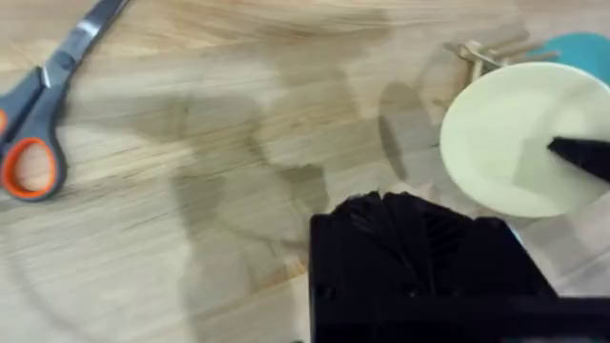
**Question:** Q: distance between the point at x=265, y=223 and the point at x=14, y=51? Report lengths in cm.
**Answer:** The distance is about 23.7 cm.

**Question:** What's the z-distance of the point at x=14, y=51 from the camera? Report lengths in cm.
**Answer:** Approximately 25.7 cm.

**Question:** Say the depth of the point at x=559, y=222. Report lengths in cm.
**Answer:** Looks like 47.4 cm.

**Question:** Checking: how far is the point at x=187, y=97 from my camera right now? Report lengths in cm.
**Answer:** 30.2 cm.

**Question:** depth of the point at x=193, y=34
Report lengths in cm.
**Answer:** The point at x=193, y=34 sits about 30.1 cm away.

